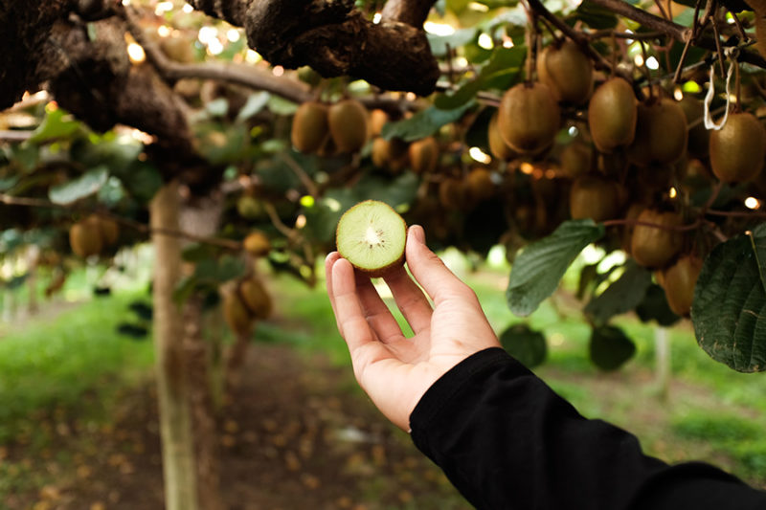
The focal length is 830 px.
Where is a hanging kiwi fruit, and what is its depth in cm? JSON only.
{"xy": [613, 115], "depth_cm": 62.3}
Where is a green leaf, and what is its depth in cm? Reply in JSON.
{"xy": [547, 264], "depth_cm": 66.5}
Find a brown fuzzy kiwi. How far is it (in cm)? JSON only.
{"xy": [371, 237], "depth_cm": 63.8}
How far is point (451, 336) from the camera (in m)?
0.526
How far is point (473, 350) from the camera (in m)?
0.516
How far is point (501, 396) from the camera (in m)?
0.482
